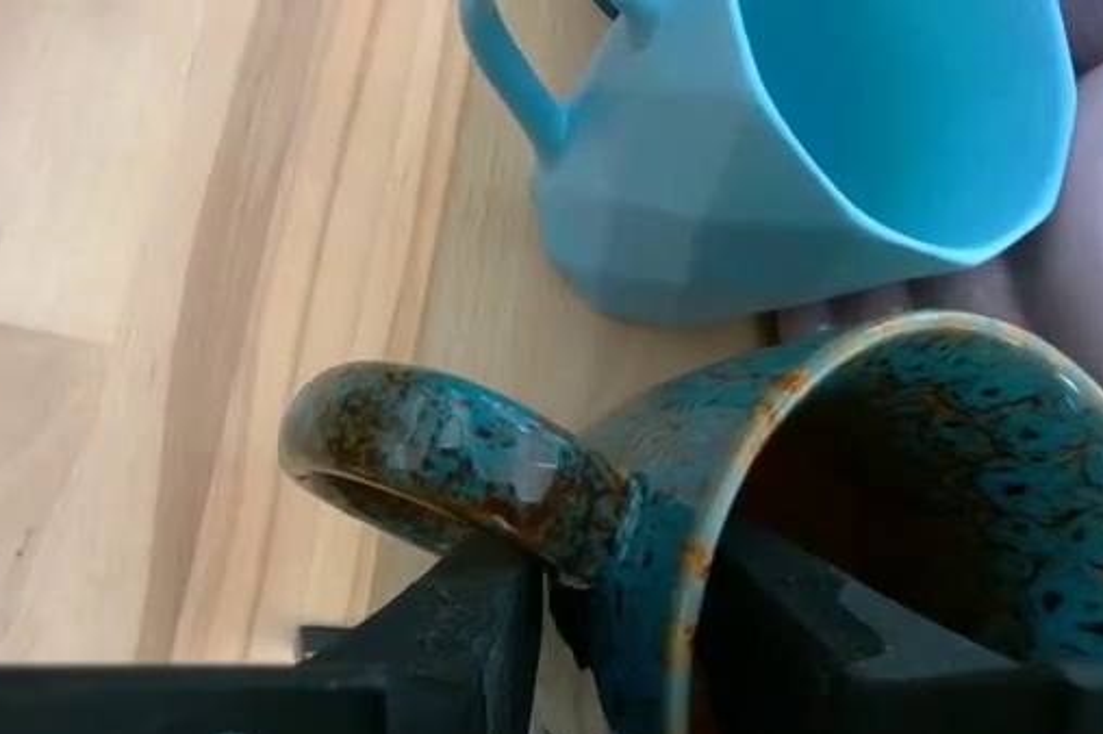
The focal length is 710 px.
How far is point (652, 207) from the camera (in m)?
0.145
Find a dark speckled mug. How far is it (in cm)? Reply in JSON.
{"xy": [910, 435], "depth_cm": 13.0}
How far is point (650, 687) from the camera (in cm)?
7.7
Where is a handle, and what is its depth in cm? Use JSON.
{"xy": [413, 448], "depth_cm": 7.8}
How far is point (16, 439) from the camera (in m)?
0.265
